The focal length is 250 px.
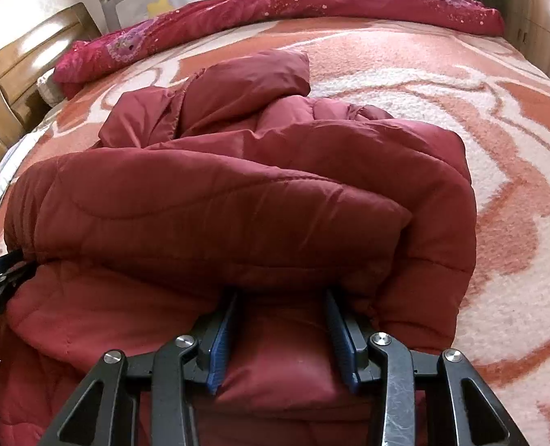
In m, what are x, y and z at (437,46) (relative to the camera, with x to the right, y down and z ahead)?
(0.318, -0.354, 0.324)

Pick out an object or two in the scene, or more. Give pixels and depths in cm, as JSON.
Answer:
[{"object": "jacket", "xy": [235, 203], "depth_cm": 9.2}]

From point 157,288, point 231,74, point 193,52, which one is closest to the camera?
point 157,288

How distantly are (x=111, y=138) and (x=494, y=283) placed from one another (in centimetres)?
35.5

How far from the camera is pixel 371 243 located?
0.090 metres

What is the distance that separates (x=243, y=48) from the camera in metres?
0.412

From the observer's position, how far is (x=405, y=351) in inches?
2.56

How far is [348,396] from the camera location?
6.8cm

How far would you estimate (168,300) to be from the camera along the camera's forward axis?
0.108m

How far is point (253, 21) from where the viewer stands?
0.566 m

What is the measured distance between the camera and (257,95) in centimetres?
19.0

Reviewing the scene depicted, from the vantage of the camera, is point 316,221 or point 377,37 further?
point 377,37

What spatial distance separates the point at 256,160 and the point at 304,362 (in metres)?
0.089

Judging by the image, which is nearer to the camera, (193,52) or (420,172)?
(420,172)

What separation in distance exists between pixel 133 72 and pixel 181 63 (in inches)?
9.58

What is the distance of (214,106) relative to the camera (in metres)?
0.193

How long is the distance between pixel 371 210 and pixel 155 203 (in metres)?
0.086

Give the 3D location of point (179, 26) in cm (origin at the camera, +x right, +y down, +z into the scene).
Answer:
(-31.5, -64.0, 58.0)
